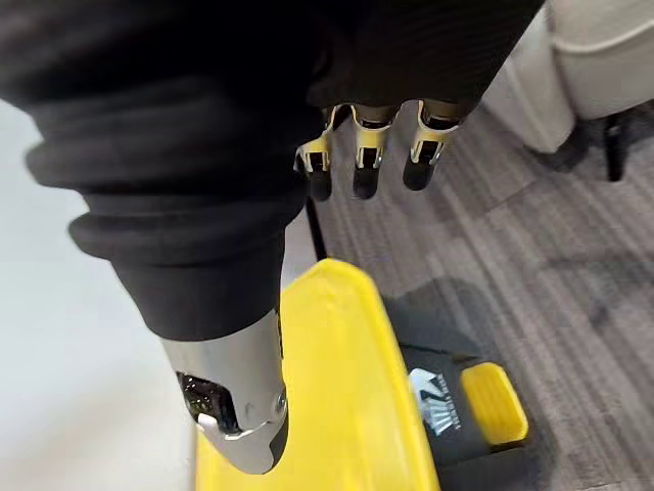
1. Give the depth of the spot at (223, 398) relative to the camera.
6.0 cm or so.
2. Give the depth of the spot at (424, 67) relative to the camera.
6.2 cm or so.
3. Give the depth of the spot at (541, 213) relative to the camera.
59.2 cm or so.
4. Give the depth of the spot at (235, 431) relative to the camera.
6.5 cm or so.
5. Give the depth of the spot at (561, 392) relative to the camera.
48.4 cm or so.
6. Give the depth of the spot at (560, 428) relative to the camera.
47.0 cm or so.
